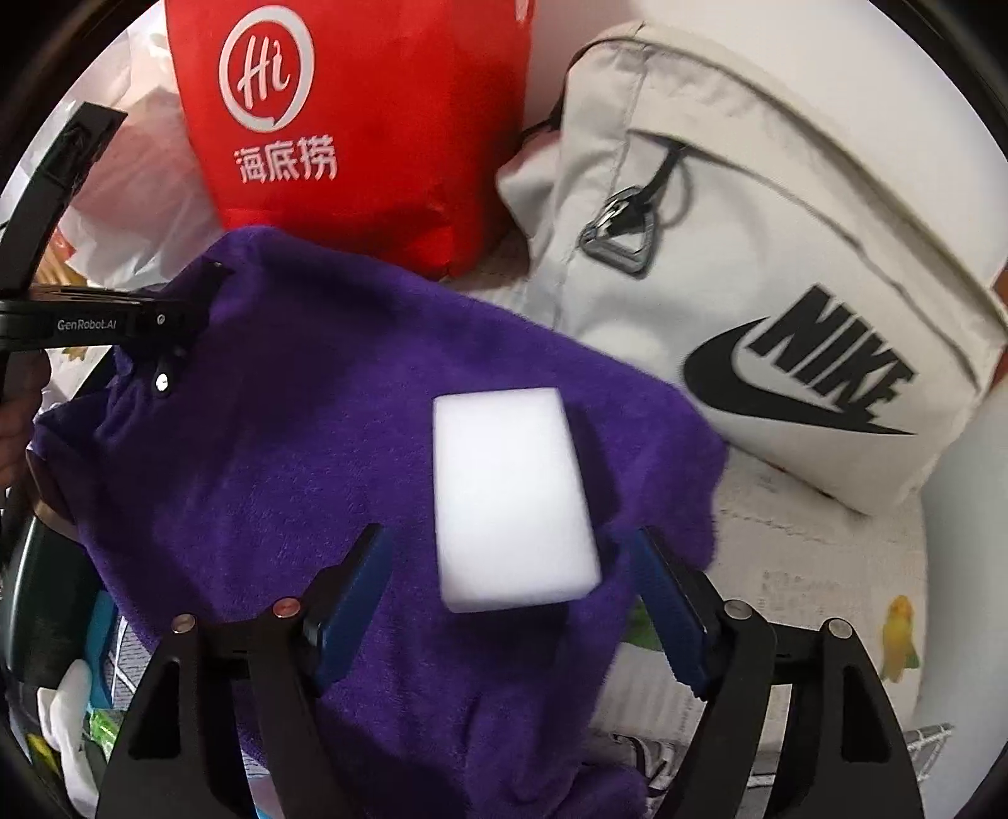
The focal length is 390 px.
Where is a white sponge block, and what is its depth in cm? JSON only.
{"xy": [516, 541], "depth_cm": 12.0}
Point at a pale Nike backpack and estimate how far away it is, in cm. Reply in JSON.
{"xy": [709, 234], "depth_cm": 12.7}
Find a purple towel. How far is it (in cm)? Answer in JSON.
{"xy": [211, 499], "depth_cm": 14.5}
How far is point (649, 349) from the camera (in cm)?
16.2
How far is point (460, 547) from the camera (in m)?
0.119
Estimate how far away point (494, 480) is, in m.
0.132
